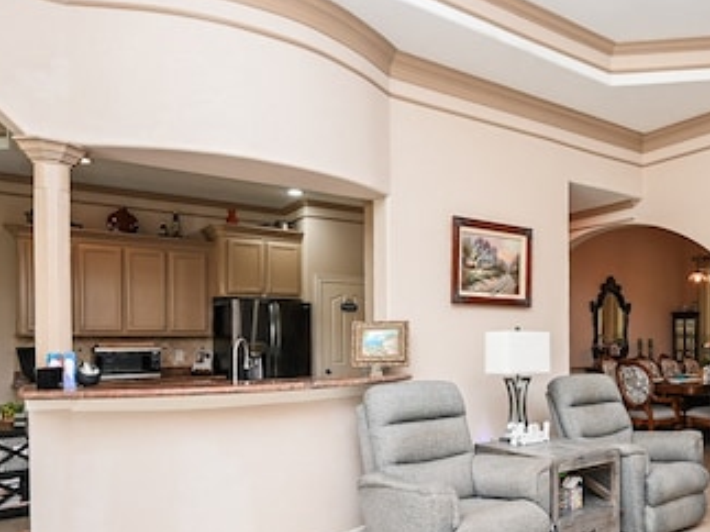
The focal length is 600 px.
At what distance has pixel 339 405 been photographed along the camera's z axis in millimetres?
3705

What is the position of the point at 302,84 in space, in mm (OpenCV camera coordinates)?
(-246, -995, 3664)

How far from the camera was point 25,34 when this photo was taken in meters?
3.42

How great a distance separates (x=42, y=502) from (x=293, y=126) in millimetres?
2308

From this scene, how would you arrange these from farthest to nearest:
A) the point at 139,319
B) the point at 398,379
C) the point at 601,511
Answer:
the point at 139,319 → the point at 398,379 → the point at 601,511

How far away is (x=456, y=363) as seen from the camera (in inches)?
167

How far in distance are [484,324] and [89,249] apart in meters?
4.07

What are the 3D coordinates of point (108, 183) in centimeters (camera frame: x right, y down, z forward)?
(-237, -77, 683)

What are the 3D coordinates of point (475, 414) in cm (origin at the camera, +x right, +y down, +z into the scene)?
(91, 110, 426)

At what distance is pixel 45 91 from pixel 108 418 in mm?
1619

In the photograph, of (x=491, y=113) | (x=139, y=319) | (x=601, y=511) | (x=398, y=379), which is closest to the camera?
(x=601, y=511)

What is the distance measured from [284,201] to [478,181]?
10.6 ft

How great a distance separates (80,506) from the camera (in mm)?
3179

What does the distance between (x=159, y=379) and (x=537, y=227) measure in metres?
4.06

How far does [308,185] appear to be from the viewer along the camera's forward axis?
399cm

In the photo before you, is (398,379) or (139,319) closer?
(398,379)

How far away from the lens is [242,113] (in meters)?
3.50

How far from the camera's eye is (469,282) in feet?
14.3

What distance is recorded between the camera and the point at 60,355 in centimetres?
326

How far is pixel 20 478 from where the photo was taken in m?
4.80

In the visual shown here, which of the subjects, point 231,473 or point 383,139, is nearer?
point 231,473

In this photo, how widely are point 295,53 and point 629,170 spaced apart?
11.2 feet

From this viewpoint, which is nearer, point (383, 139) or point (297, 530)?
point (297, 530)
